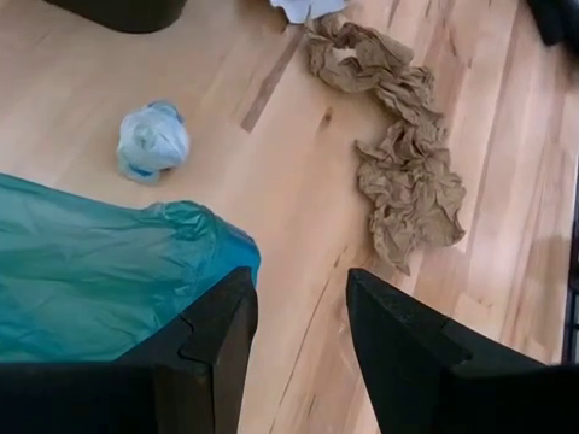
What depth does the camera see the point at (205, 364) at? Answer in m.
0.058
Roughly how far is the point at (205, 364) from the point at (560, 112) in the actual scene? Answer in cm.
58.3
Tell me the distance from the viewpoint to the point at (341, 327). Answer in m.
0.286
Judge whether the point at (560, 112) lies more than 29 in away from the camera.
No.
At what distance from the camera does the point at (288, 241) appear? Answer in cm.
28.3
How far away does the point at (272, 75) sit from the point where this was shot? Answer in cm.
31.2
